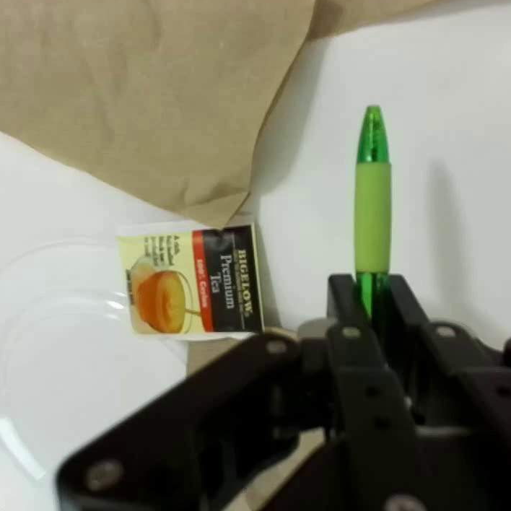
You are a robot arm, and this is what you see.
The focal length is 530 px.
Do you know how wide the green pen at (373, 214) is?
11 mm
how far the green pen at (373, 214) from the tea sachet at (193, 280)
99 mm
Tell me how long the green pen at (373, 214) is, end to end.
62 mm
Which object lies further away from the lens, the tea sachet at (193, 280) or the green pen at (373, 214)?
The tea sachet
